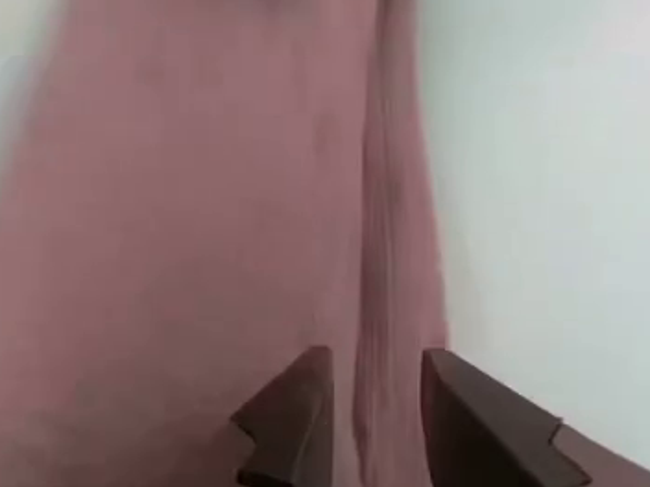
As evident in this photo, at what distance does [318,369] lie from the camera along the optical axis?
0.092 meters

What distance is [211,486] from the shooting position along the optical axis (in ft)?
0.189

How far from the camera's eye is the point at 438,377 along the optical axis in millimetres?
91

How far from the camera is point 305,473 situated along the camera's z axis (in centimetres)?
6.9

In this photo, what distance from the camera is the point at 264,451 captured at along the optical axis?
0.065 meters
